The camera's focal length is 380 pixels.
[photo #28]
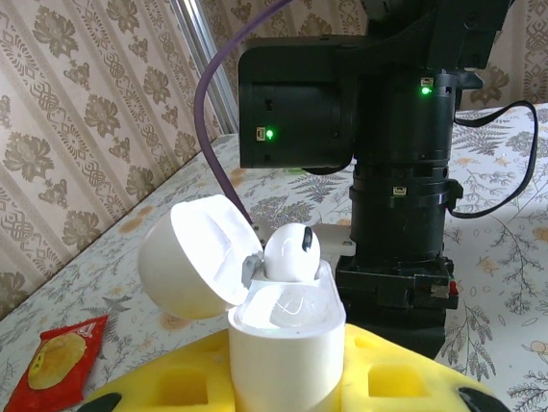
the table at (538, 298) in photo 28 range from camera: 0.290 meters
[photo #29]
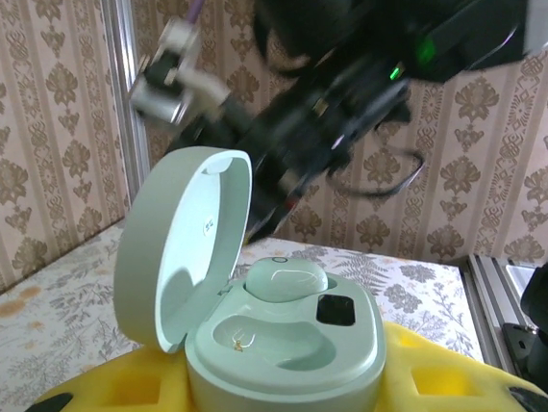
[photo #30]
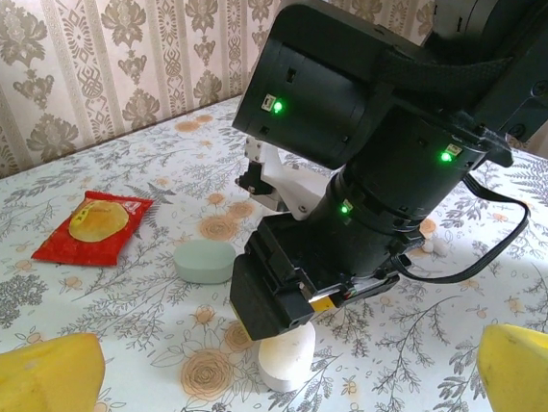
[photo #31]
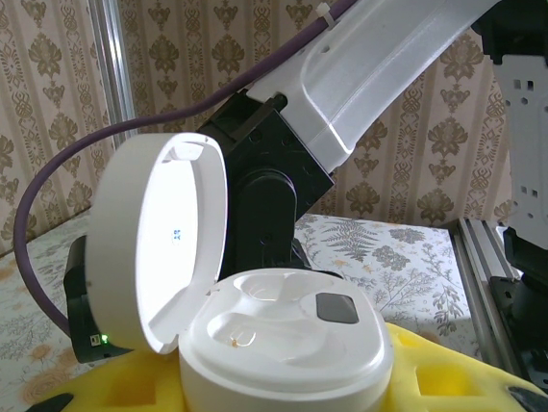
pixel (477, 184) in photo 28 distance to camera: 0.436 meters
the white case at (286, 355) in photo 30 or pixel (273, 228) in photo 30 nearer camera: Pixel (273, 228) in photo 30
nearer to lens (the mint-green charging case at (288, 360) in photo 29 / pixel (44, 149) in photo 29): The mint-green charging case at (288, 360) in photo 29
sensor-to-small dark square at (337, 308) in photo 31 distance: 0.079 meters
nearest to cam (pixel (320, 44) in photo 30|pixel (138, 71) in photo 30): Pixel (320, 44) in photo 30
